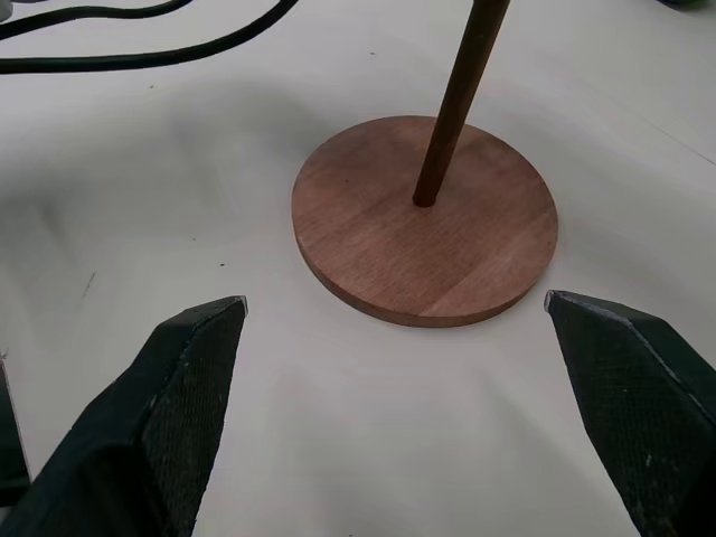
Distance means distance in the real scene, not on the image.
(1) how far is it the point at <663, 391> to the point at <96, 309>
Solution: 22.3 cm
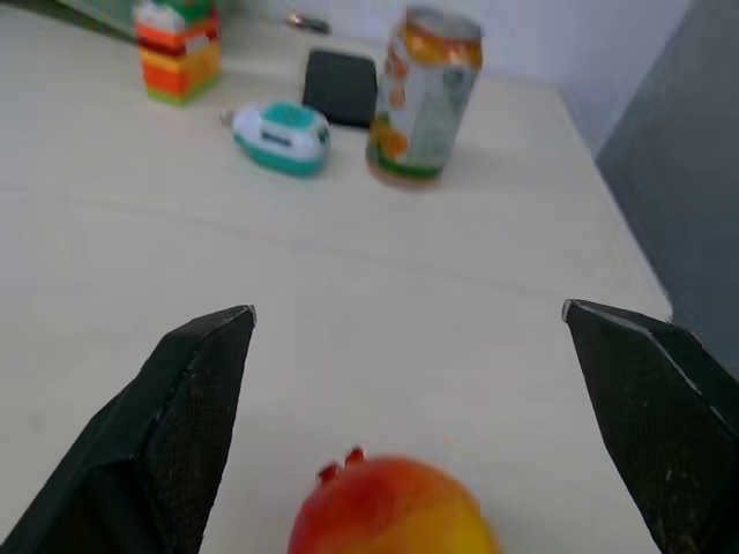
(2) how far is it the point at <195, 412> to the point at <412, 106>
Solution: 29.1 cm
